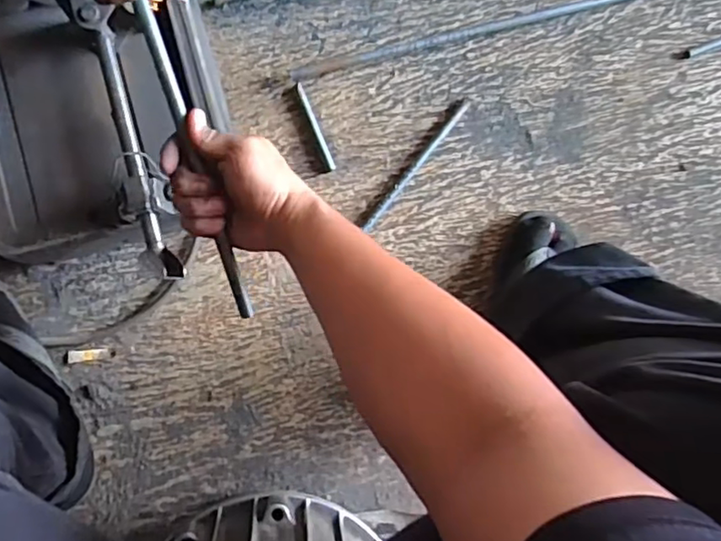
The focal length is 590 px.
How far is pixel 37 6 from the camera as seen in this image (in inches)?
22.47

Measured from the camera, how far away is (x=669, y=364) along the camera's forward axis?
1.085 feet

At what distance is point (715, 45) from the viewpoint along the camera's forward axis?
0.76 metres

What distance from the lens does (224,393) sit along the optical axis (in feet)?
2.21

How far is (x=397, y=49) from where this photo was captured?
0.70 m

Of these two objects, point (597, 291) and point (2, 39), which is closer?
point (597, 291)

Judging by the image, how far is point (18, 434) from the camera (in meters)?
0.46

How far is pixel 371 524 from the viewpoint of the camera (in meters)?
0.69

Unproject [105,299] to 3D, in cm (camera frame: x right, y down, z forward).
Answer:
(-28.3, 3.1, 65.4)

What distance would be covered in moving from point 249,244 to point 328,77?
31.1 cm

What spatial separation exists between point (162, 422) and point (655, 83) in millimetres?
723

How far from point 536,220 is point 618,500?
0.49 m

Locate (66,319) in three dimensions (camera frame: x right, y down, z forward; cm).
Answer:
(-32.3, 5.3, 64.9)

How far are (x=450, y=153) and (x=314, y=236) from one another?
1.145 feet

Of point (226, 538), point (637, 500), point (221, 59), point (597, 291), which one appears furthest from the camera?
point (221, 59)

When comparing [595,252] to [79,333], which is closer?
[595,252]

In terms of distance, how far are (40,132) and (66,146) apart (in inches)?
1.18

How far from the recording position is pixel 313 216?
0.43 m

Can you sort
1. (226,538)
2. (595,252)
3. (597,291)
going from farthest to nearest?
(226,538), (595,252), (597,291)

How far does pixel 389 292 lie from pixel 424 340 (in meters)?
0.04

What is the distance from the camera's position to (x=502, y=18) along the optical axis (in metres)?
0.72

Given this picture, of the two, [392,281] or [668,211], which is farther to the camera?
[668,211]

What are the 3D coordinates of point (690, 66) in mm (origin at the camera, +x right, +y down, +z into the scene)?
(423, -264, 754)
